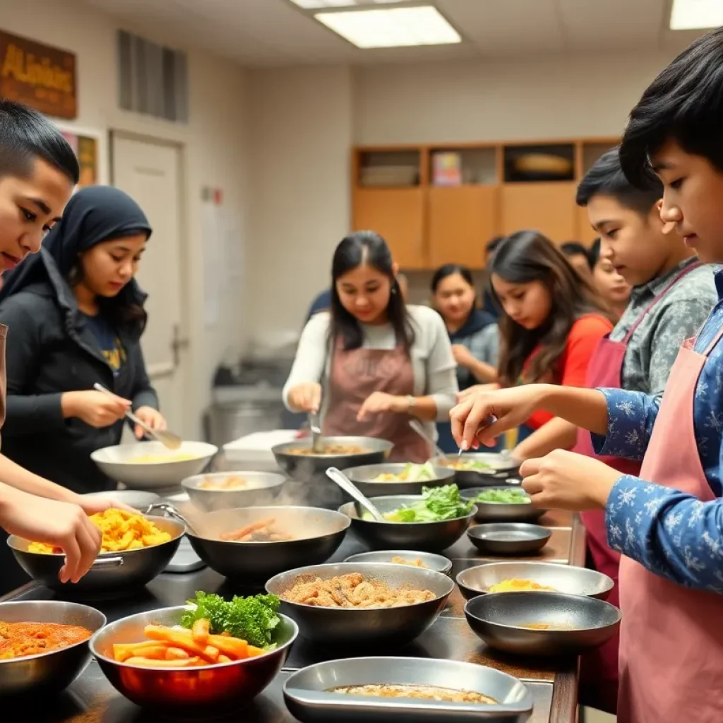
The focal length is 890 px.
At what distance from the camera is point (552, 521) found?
2379mm

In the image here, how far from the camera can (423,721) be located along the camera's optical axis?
1.13 metres

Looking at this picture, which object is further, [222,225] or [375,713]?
[222,225]

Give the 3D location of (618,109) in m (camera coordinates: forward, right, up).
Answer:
(6.83, 1.96, 1.93)

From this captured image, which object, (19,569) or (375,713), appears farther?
(19,569)

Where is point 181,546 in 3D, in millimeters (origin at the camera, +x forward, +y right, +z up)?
(2145, -432, -444)

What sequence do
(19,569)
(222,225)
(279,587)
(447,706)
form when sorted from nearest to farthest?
1. (447,706)
2. (279,587)
3. (19,569)
4. (222,225)

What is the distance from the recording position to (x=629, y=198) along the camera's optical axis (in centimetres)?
214

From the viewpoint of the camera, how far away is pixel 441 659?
4.42 ft

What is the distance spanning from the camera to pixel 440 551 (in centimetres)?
201

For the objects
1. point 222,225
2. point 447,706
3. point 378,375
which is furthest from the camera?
point 222,225

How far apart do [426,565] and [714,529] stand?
742mm

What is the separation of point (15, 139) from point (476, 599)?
1.20m

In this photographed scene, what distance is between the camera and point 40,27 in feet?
15.4

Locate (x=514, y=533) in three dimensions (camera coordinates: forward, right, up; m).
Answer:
(2.15, 0.37, -0.42)

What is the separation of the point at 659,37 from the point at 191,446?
16.8ft

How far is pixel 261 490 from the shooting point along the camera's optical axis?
2.18 metres

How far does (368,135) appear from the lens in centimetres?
739

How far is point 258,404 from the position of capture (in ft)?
21.4

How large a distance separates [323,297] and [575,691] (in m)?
3.73

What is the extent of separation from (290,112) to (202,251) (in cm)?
152

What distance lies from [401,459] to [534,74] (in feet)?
15.3

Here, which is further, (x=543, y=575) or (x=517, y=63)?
(x=517, y=63)
